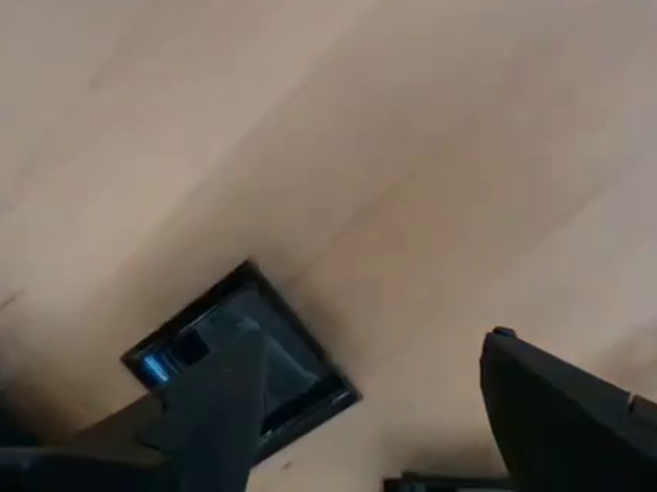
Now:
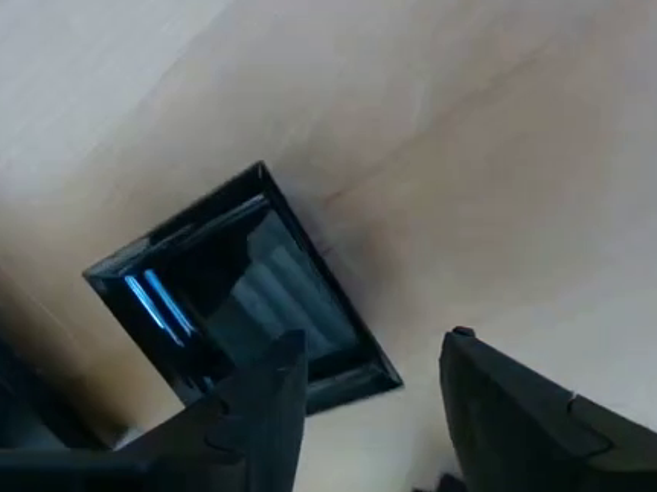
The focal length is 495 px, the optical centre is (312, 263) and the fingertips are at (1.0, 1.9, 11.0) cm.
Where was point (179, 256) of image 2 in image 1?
[189, 335]
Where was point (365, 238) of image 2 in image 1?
[321, 305]
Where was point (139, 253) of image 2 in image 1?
[166, 335]
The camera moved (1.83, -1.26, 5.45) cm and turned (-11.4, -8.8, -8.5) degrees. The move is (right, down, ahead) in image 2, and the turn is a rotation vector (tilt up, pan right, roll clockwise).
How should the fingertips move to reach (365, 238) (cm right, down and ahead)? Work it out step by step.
Match in image 1: (321, 305)
Lens distortion: small
Corrected for the turn = (321, 305) rotated by (11.4, 8.8, 8.5) degrees = (399, 213)
Shift in x = 399 - 365 = 34 px
Pixels from centre = 399 - 312 = 87 px
Depth = (focal length * move right - pixels from centre * move ahead) / shift = (495 * 1.83 - 87 * 5.45) / 34 = (905.85 - 474.15) / 34 = 431.7 / 34 = 12.7 cm
Right of the camera = (x - centre x) * depth / focal length = (365 - 312) * 12.7 / 495 = 1.4 cm
Down from the camera = (y - centre y) * depth / focal length = (238 - 263) * 12.7 / 495 = -0.6 cm
Offset = (right, down, depth) - fingertips = (1.4, -0.6, 12.7) - (1.0, 1.9, 11.0) = (0.4, -2.5, 1.7) cm
Between the fingers? no
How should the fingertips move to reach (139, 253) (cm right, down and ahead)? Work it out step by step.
Match in image 1: (166, 335)
Lens distortion: small
Corrected for the turn = (166, 335) rotated by (11.4, 8.8, 8.5) degrees = (245, 219)
Shift in x = 245 - 139 = 106 px
Pixels from centre = 245 - 312 = -67 px
Depth = (focal length * move right - pixels from centre * move ahead) / shift = (495 * 1.83 - (-67) * 5.45) / 106 = (905.85 - (-365.15)) / 106 = 1271 / 106 = 12.0 cm
Right of the camera = (x - centre x) * depth / focal length = (139 - 312) * 12.0 / 495 = -4.2 cm
Down from the camera = (y - centre y) * depth / focal length = (253 - 263) * 12.0 / 495 = -0.2 cm
Offset = (right, down, depth) - fingertips = (-4.2, -0.2, 12.0) - (1.0, 1.9, 11.0) = (-5.2, -2.1, 1.0) cm
Between the fingers? no
